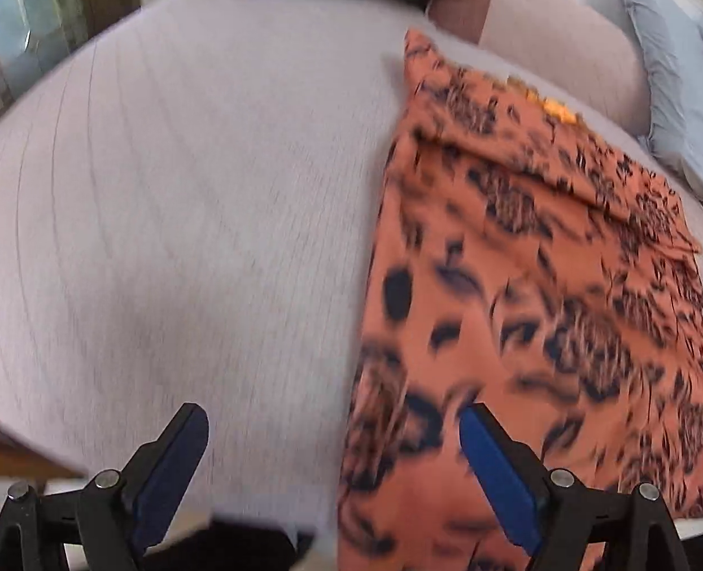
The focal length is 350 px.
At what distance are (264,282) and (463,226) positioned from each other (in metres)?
0.117

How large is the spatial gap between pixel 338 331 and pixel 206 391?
70 mm

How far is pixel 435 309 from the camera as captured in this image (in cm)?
16.7

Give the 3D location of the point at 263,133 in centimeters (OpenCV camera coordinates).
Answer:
(-6.2, -11.2, 23.1)

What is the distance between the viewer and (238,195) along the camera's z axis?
19.6 centimetres

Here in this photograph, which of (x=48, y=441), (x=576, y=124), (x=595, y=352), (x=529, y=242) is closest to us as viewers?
(x=48, y=441)

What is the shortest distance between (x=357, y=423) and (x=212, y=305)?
0.090 meters

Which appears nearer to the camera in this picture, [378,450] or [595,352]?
[378,450]

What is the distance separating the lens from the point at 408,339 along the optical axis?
16.0cm

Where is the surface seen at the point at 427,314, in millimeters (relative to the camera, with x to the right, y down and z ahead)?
(37, 14, 166)

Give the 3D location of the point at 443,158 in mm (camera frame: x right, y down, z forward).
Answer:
(69, -95, 242)

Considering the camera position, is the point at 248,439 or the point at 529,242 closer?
the point at 248,439

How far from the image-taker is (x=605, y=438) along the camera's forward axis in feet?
0.479

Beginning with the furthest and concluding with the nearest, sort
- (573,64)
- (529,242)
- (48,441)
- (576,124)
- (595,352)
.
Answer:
(573,64) → (576,124) → (529,242) → (595,352) → (48,441)

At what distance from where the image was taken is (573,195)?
0.883ft

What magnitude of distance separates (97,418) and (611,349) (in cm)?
29.4

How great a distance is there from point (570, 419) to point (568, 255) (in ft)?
0.426

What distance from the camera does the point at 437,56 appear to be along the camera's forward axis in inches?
11.62

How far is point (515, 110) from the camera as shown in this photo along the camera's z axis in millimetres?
311

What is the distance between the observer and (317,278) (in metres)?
0.177

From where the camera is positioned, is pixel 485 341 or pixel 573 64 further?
pixel 573 64

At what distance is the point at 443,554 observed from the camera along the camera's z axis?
131 mm

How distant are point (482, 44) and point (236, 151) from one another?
589mm
